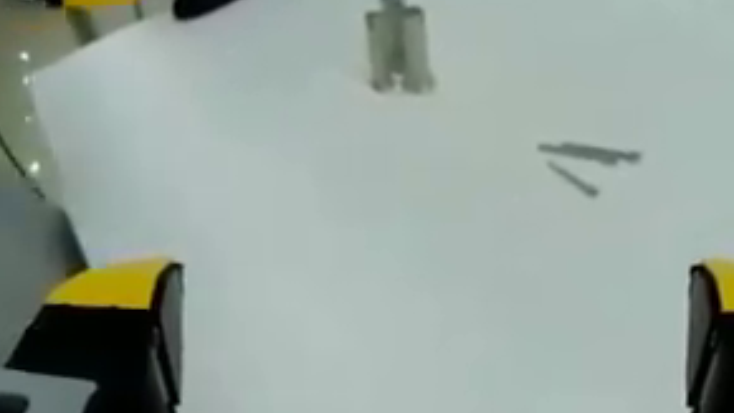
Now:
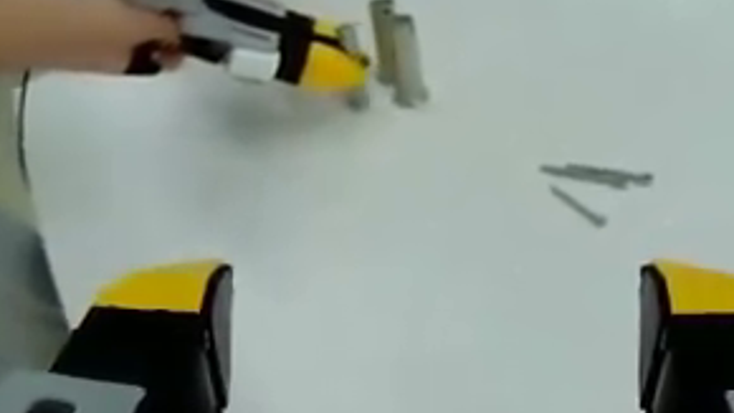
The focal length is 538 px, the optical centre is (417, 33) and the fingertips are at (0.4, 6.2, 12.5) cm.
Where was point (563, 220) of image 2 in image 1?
[560, 195]
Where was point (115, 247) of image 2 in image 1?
[138, 223]
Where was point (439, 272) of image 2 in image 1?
[448, 239]
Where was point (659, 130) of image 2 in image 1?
[648, 116]
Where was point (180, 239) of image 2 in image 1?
[197, 217]
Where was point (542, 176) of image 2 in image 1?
[540, 153]
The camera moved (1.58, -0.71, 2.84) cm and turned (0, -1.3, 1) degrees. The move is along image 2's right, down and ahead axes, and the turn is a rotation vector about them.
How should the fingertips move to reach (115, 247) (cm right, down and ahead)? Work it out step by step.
Match in image 1: (138, 223)
Lens distortion: too large to triangulate
Depth ≈ 27.6 cm
Right of the camera ≈ -18.8 cm
Down from the camera ≈ 13.3 cm
From the fingertips = (right, down, depth) - fingertips = (-18.8, 13.3, 27.6) - (0.4, 6.2, 12.5) = (-19.2, 7.1, 15.1) cm
Between the fingers? no
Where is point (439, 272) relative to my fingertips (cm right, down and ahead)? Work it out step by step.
Match in image 1: (448, 239)
Lens distortion: too large to triangulate
Depth ≈ 24.9 cm
Right of the camera ≈ 1.1 cm
Down from the camera ≈ 11.9 cm
From the fingertips = (right, down, depth) - fingertips = (1.1, 11.9, 24.9) - (0.4, 6.2, 12.5) = (0.7, 5.7, 12.4) cm
Between the fingers? no
